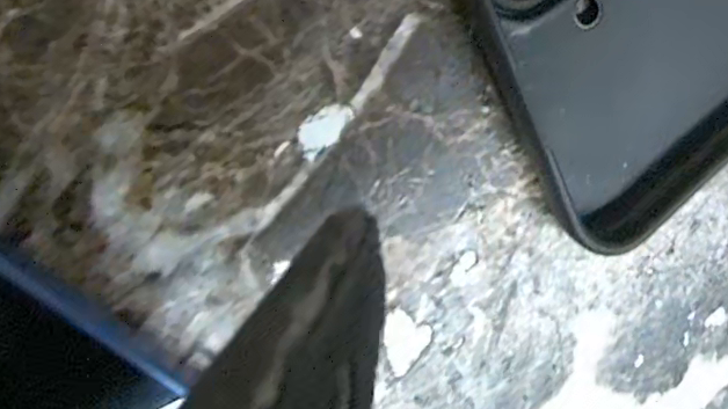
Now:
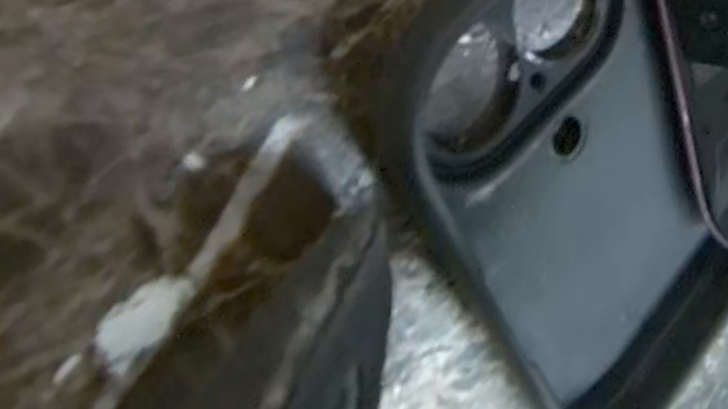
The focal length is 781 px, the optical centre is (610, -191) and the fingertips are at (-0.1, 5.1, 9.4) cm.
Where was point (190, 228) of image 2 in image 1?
[353, 75]
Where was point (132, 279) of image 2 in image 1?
[319, 101]
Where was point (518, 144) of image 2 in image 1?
[551, 5]
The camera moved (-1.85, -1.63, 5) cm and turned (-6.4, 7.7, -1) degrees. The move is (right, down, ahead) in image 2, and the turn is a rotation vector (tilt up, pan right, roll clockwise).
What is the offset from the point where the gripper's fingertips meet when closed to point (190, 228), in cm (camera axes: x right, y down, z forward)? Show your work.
Match in image 1: (353, 75)
Lens distortion: small
Without the rotation = (353, 75) rotated by (6.4, -7.7, 1) degrees = (237, -13)
Parallax in y = -13 - 228 = -241 px
Pixels from centre = -13 - (-191) = 178 px
Depth = (focal length · move down - pixels from centre · move ahead) / parallax = (781 · (-1.63) - 178 · 5) / (-241) = (-1273.03 - 890) / (-241) = -2163.03 / (-241) = 9.0 cm
Right of the camera ≈ -4.8 cm
Down from the camera ≈ 4.5 cm
From the fingertips = (right, down, depth) - fingertips = (-4.8, 4.5, 9.0) - (-0.1, 5.1, 9.4) = (-4.7, -0.6, -0.4) cm
Would the fingertips close on that exact spot? maybe
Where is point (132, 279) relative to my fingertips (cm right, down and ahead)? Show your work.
Match in image 1: (319, 101)
Lens distortion: small
Without the rotation = (319, 101) rotated by (6.4, -7.7, 1) degrees = (201, 14)
Parallax in y = 14 - 279 = -265 px
Pixels from centre = 14 - (-191) = 205 px
Depth = (focal length · move down - pixels from centre · move ahead) / parallax = (781 · (-1.63) - 205 · 5) / (-265) = (-1273.03 - 1025) / (-265) = -2298.03 / (-265) = 8.7 cm
Right of the camera ≈ -5.3 cm
Down from the camera ≈ 4.9 cm
From the fingertips = (right, down, depth) - fingertips = (-5.3, 4.9, 8.7) - (-0.1, 5.1, 9.4) = (-5.2, -0.2, -0.7) cm
Would the fingertips close on that exact spot? no
